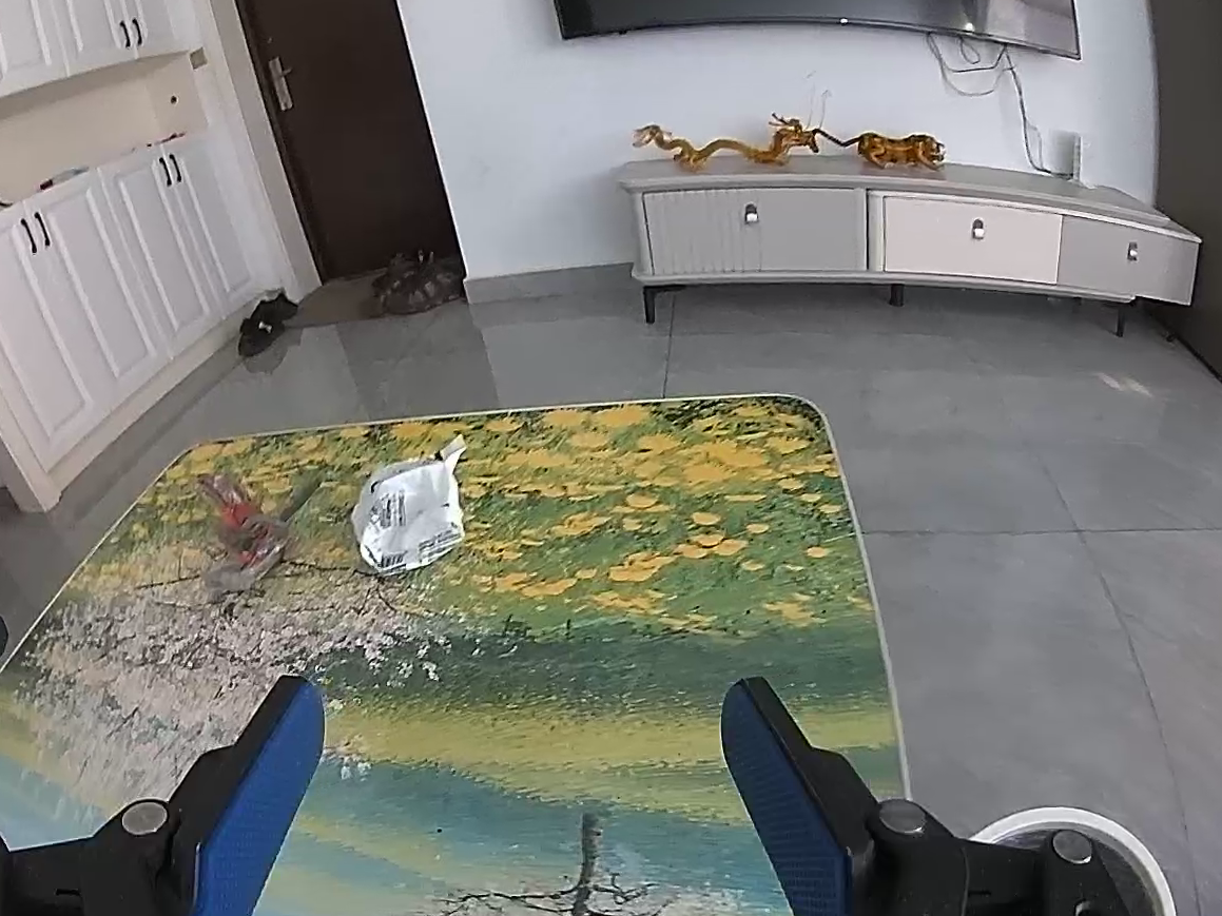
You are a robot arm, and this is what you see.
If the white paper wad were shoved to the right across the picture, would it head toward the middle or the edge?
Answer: the middle
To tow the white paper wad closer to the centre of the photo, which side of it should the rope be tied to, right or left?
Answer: right
